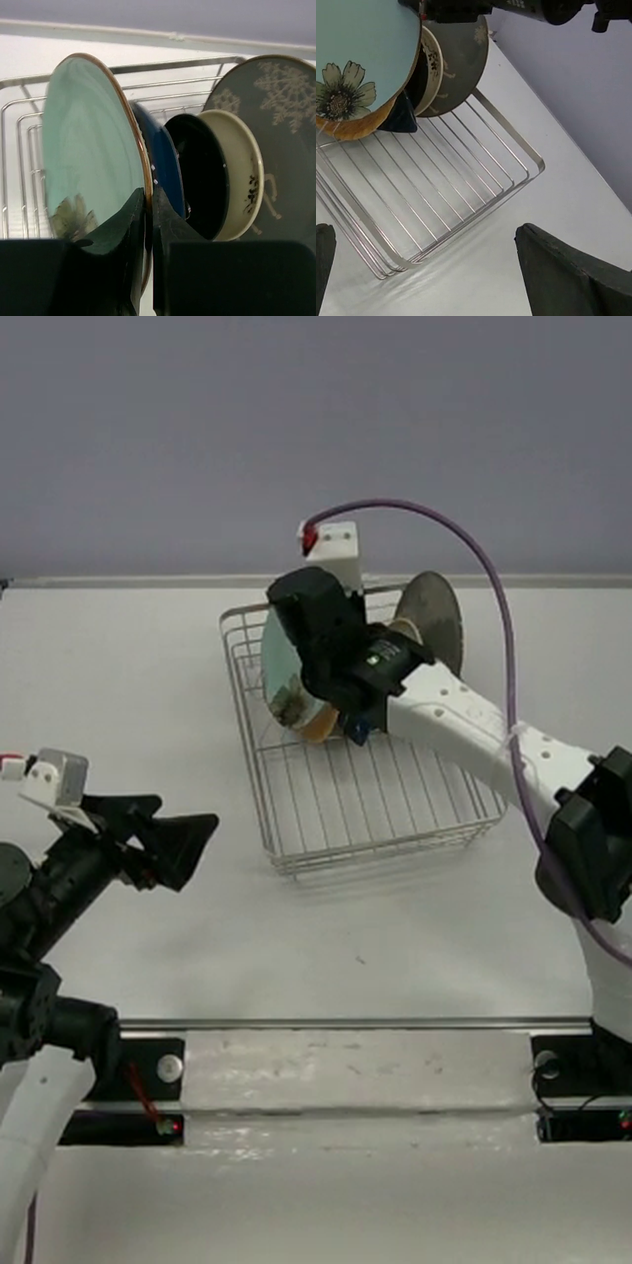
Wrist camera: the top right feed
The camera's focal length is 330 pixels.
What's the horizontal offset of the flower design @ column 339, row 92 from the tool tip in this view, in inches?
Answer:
left 4.4
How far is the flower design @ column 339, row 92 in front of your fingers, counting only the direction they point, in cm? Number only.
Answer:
25.9
